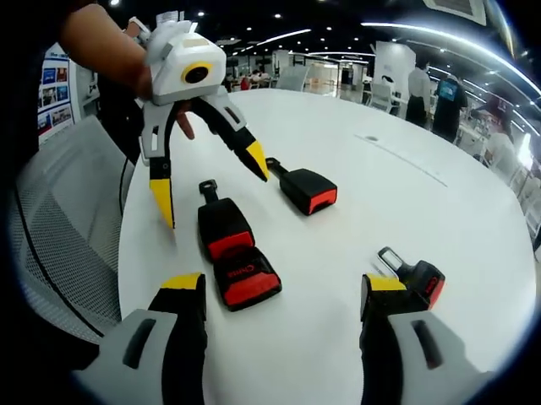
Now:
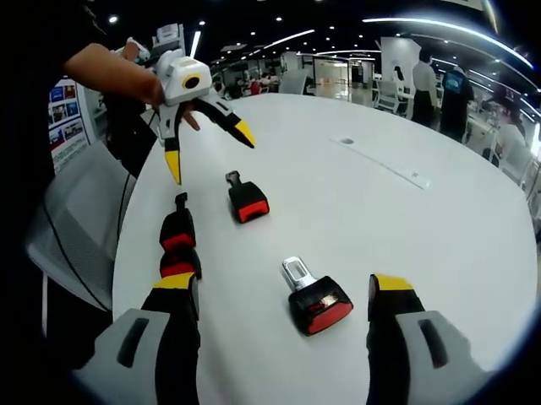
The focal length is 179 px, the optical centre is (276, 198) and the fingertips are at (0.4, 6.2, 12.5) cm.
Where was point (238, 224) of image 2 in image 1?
[303, 215]
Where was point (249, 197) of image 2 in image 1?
[318, 184]
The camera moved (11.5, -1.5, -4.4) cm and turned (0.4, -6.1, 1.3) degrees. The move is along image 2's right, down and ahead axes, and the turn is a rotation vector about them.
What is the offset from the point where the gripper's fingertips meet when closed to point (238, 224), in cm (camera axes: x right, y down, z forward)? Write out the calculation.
Same point in image 1: (303, 215)
Lens distortion: small
Without the rotation = (303, 215) rotated by (-0.4, 6.1, -1.3) degrees = (323, 216)
Shift in x = 323 - 238 = 85 px
Pixels from centre = 323 - 276 = 47 px
Depth = (focal length * move right - pixels from centre * move ahead) / shift = (179 * 11.5 - 47 * (-4.4)) / 85 = (2058.5 - (-206.8)) / 85 = 2265.3 / 85 = 26.7 cm
Right of the camera = (x - centre x) * depth / focal length = (238 - 276) * 26.7 / 179 = -5.7 cm
Down from the camera = (y - centre y) * depth / focal length = (224 - 198) * 26.7 / 179 = 3.9 cm
From the fingertips = (right, down, depth) - fingertips = (-5.7, 3.9, 26.7) - (0.4, 6.2, 12.5) = (-6.1, -2.3, 14.2) cm
Would closing now pinch that exact spot? no
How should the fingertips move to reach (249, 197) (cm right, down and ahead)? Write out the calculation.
Same point in image 1: (318, 184)
Lens distortion: small
Without the rotation = (318, 184) rotated by (-0.4, 6.1, -1.3) degrees = (338, 184)
Shift in x = 338 - 249 = 89 px
Pixels from centre = 338 - 276 = 62 px
Depth = (focal length * move right - pixels from centre * move ahead) / shift = (179 * 11.5 - 62 * (-4.4)) / 89 = (2058.5 - (-272.8)) / 89 = 2331.3 / 89 = 26.2 cm
Right of the camera ~ -3.9 cm
Down from the camera ~ -0.3 cm
From the fingertips = (right, down, depth) - fingertips = (-3.9, -0.3, 26.2) - (0.4, 6.2, 12.5) = (-4.3, -6.5, 13.7) cm
Would closing now pinch that exact spot? no
